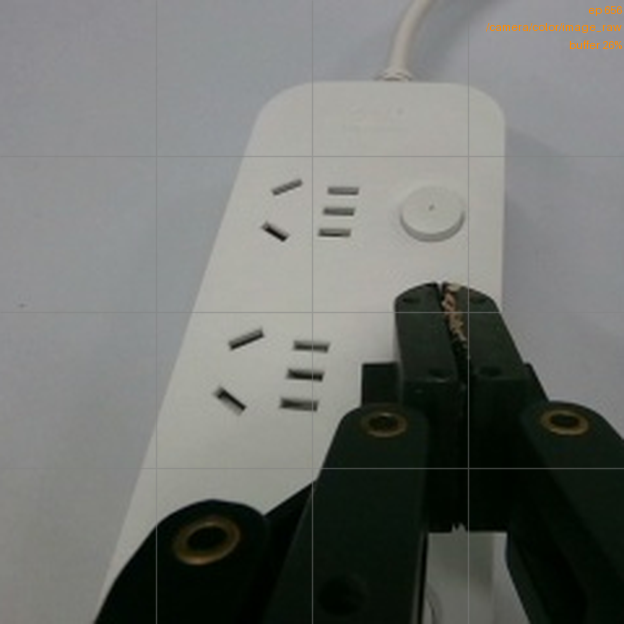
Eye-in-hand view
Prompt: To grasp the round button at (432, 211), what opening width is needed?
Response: Around 0.014 meters.

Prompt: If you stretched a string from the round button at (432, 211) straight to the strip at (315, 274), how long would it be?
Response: Around 0.030 meters.

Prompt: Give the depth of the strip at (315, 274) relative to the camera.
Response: Around 0.125 meters.

